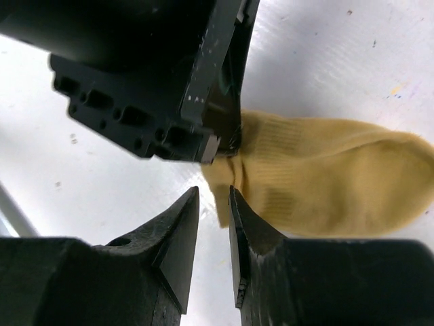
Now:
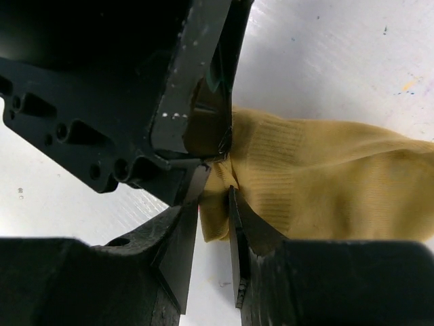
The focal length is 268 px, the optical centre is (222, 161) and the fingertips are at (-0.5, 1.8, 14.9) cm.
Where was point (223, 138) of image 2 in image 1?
[233, 134]
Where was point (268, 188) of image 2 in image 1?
[273, 178]
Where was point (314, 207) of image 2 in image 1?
[314, 194]
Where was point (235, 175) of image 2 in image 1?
[244, 168]
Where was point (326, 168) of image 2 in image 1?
[322, 159]
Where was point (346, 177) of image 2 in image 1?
[340, 166]
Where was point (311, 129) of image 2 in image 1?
[309, 126]
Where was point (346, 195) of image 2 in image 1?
[341, 182]
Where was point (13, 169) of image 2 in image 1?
[52, 166]
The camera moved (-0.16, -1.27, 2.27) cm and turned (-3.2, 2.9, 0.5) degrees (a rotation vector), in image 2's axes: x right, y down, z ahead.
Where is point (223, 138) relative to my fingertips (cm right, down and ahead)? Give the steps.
Match in image 1: (233, 134)
Lens distortion: small
Corrected for the turn = (233, 134) rotated by (3.2, -2.9, -0.5) degrees = (219, 119)
Parallax in y = 119 - 138 = -19 px
Pixels from centre = 119 - 161 = -42 px
Depth = (focal length × move down - pixels from centre × move ahead) / parallax = (268 × (-1.27) - (-42) × 2.27) / (-19) = (-340.36 - (-95.34)) / (-19) = -245.02 / (-19) = 12.9 cm
Right of the camera = (x - centre x) × depth / focal length = (223 - 222) × 12.9 / 268 = 0.0 cm
Down from the camera = (y - centre y) × depth / focal length = (138 - 161) × 12.9 / 268 = -1.1 cm
From the fingertips = (right, down, depth) - fingertips = (0.0, -1.1, 12.9) - (-0.5, 1.8, 14.9) = (0.5, -2.9, -2.0) cm
Between the fingers? no
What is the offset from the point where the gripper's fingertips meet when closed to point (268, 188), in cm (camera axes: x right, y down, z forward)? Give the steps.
Match in image 1: (273, 178)
Lens distortion: small
Corrected for the turn = (273, 178) rotated by (3.2, -2.9, -0.5) degrees = (259, 163)
Parallax in y = 163 - 188 = -25 px
Pixels from centre = 163 - 161 = 2 px
Depth = (focal length × move down - pixels from centre × move ahead) / parallax = (268 × (-1.27) - 2 × 2.27) / (-25) = (-340.36 - 4.54) / (-25) = -344.9 / (-25) = 13.8 cm
Right of the camera = (x - centre x) × depth / focal length = (268 - 222) × 13.8 / 268 = 2.4 cm
Down from the camera = (y - centre y) × depth / focal length = (188 - 161) × 13.8 / 268 = 1.4 cm
From the fingertips = (right, down, depth) - fingertips = (2.4, 1.4, 13.8) - (-0.5, 1.8, 14.9) = (2.9, -0.4, -1.1) cm
Between the fingers? maybe
